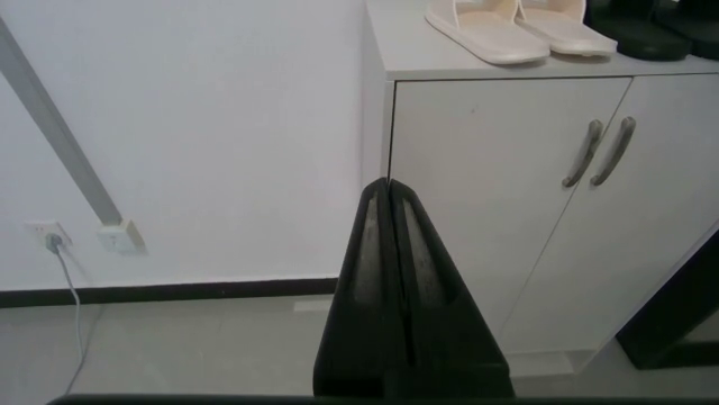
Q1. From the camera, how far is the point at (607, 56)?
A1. 15.9 inches

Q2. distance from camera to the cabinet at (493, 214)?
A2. 20.5 inches

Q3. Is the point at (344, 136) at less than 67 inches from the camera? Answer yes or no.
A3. Yes

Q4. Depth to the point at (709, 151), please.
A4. 18.9 inches

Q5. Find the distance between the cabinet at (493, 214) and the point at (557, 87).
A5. 7.5 inches

